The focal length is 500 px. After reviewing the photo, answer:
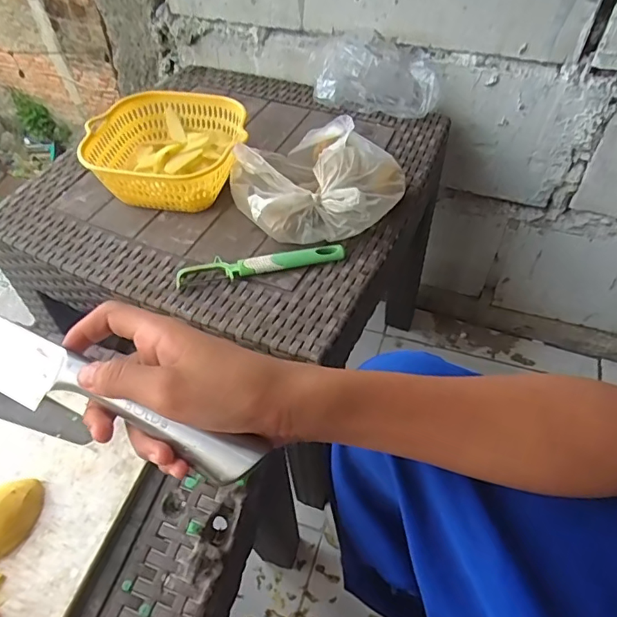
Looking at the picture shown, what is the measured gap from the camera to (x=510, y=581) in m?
0.309

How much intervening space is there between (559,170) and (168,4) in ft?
2.156

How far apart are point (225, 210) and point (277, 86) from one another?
29.9 centimetres

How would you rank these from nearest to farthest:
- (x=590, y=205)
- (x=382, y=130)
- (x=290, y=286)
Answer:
(x=290, y=286)
(x=382, y=130)
(x=590, y=205)

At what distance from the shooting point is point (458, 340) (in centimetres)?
99.5

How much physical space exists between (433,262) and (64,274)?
66.6 cm

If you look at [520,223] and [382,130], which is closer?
[382,130]

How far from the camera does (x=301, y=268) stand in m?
0.512

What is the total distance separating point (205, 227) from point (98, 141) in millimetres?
158

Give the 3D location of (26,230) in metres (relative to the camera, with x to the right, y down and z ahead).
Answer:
(-0.319, -0.088, 0.562)

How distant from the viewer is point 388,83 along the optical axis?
682mm

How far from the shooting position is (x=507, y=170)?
78.3 centimetres

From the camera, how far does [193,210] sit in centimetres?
56.3

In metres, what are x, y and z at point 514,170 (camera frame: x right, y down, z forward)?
(0.324, -0.216, 0.780)

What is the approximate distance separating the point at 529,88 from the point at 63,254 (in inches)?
25.03

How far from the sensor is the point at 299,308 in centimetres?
48.3

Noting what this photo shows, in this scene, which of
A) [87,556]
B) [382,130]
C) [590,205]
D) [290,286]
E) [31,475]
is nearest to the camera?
[87,556]

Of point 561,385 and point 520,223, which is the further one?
point 520,223

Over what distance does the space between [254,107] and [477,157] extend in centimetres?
35.6

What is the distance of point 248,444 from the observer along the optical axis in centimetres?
28.2

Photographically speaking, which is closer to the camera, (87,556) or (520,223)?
(87,556)

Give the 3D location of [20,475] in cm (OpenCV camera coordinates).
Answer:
(-21.6, 12.6, 37.4)

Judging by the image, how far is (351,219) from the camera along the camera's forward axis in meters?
0.512
